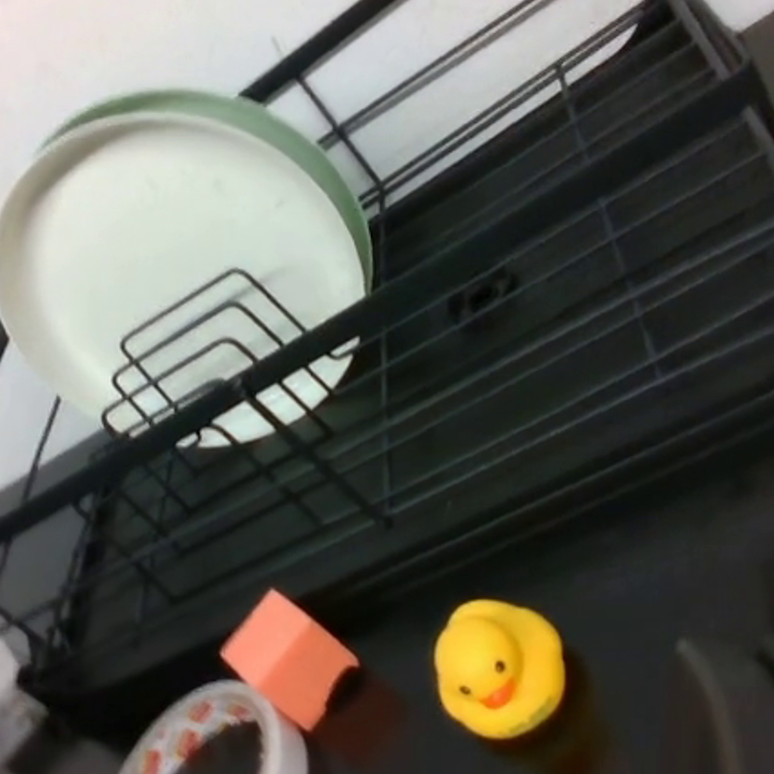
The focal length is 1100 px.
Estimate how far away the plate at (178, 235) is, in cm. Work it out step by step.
Real size ≈ 19.3 cm
Opposite edges: (9, 334), (317, 148)
Size in pixels = √((317 - 9)² + (334 - 148)²) = 360 px
Distance = focal length × real size / size in pixels = 1100 × 19.3 / 360 = 59.0 cm
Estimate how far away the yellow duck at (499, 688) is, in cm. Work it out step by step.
Real size ≈ 5.0 cm
Opposite edges: (499, 602), (499, 738)
Size in pixels = 738 - 602 = 136 px
Distance = focal length × real size / size in pixels = 1100 × 5.0 / 136 = 40.4 cm
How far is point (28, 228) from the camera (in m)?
0.571
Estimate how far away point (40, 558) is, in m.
0.709
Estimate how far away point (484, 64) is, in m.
0.691
